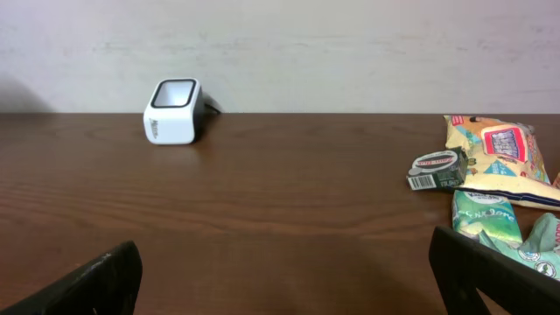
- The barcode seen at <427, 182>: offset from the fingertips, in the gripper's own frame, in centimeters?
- 18.8 centimeters right, 10.8 centimeters down, 24.2 centimeters forward
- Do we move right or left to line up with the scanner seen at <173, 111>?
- left
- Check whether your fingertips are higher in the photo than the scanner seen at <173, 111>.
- no
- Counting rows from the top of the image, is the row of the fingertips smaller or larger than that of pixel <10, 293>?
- smaller
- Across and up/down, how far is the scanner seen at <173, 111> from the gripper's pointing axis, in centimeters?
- 17.7 centimeters left, 5.8 centimeters down
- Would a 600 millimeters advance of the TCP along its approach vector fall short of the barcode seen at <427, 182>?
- no
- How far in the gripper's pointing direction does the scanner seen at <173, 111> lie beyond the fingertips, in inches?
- 15.4 inches
